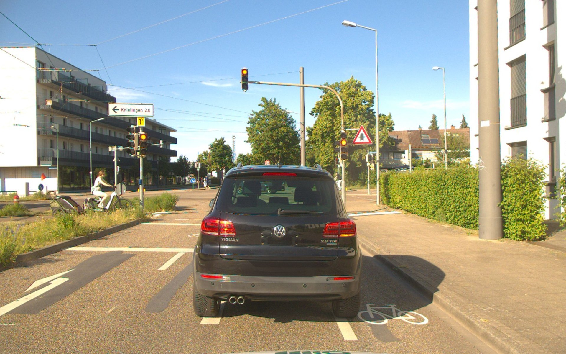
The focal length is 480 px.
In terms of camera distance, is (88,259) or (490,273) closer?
(490,273)

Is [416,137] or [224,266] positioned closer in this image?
[224,266]

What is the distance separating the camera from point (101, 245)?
10.6 m

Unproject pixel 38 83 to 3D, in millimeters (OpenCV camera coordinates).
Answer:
(-29247, -10156, 55829)

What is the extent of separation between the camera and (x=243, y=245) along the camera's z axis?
4536 mm

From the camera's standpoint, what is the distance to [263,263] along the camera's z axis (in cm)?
465

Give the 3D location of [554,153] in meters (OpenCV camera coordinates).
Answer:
(8.57, -0.62, 15.31)

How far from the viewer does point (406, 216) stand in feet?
56.8

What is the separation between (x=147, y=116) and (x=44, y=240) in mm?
9782

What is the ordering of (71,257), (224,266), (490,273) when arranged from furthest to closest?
(71,257) > (490,273) > (224,266)

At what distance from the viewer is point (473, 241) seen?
409 inches

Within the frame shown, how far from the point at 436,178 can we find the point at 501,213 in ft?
14.8

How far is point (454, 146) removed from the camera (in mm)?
61645

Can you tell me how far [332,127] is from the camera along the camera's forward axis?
165 ft

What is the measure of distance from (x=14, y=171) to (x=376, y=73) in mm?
50390

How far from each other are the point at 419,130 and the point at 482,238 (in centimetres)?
6854

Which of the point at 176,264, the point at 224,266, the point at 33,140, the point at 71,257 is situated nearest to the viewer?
the point at 224,266

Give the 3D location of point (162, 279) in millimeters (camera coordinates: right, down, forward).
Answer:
(-1893, 1518, 7180)

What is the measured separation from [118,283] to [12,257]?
8.49ft

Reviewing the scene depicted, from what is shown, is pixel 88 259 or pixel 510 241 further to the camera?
pixel 510 241

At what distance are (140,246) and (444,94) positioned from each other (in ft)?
85.2

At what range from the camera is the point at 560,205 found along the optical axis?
8729 millimetres

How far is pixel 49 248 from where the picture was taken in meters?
9.42
